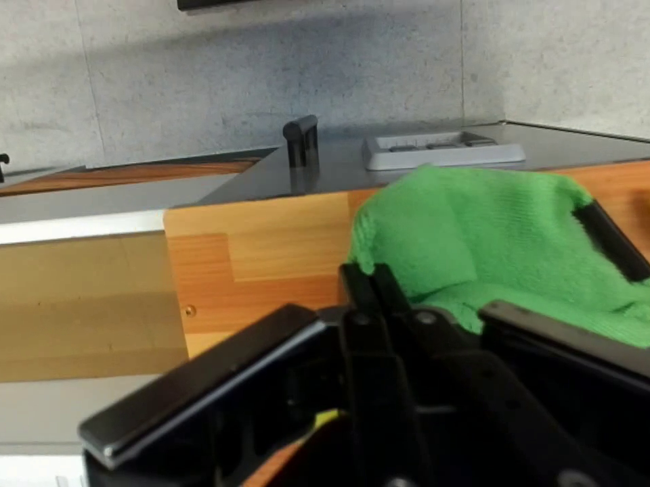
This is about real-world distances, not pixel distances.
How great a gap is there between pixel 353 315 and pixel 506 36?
73.3cm

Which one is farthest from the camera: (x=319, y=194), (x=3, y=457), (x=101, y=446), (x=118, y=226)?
(x=3, y=457)

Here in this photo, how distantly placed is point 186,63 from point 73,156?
27.9 centimetres

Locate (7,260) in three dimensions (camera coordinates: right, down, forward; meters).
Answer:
(-0.264, 0.014, 0.395)

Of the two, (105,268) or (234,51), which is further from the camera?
(234,51)

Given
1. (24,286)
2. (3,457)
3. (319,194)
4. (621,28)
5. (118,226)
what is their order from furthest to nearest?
1. (621,28)
2. (24,286)
3. (3,457)
4. (118,226)
5. (319,194)

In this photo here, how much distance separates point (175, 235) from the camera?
0.283 meters

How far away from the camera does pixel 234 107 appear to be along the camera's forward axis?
0.818 meters

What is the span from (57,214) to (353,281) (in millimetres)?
244

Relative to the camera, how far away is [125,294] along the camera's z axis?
1.317ft

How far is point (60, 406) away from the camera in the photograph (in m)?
0.394

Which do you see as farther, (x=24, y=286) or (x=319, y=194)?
(x=24, y=286)

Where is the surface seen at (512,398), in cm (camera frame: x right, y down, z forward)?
(3.2, 2.7, 8.9)

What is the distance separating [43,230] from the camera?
297mm

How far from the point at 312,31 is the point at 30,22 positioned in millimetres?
494

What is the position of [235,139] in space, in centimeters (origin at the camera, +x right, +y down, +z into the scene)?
(-15.2, -17.7, 83.4)

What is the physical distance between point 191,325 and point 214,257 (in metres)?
0.046

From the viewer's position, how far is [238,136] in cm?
83.2

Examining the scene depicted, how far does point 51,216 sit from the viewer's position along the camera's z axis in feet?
1.000

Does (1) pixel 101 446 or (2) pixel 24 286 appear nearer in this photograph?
(1) pixel 101 446

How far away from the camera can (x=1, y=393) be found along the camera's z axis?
1.385ft

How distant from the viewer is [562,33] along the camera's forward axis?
73.2 centimetres

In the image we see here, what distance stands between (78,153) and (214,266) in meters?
0.731
